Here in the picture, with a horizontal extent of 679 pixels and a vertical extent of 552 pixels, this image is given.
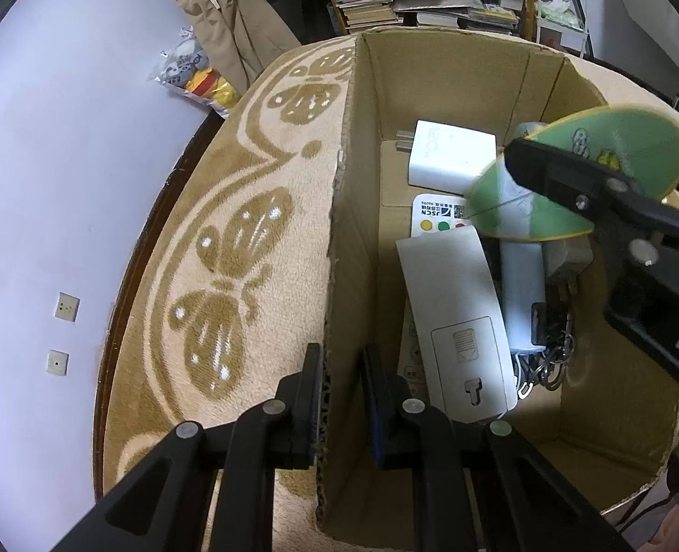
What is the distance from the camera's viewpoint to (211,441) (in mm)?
65

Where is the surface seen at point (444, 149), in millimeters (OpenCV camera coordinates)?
(72, -87, 173)

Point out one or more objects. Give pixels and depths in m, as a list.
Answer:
- cardboard box (345, 236): 0.095 m

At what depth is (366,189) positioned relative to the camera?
13.7cm

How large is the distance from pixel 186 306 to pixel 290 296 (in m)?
0.12

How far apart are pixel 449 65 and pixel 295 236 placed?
17.5 centimetres

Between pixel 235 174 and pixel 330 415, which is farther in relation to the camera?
pixel 235 174

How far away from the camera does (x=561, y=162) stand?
6.2 cm

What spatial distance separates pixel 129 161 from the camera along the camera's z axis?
2.426ft

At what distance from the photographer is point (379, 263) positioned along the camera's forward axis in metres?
0.18

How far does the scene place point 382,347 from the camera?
0.17 metres

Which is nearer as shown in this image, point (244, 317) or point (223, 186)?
point (244, 317)

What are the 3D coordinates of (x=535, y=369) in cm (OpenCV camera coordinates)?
(11.7, 5.5, 13.5)

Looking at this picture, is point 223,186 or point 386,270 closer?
point 386,270

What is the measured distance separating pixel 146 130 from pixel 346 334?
3.620 feet

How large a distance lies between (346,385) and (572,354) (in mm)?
151

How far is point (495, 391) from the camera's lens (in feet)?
0.40

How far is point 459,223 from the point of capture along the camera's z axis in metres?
0.17
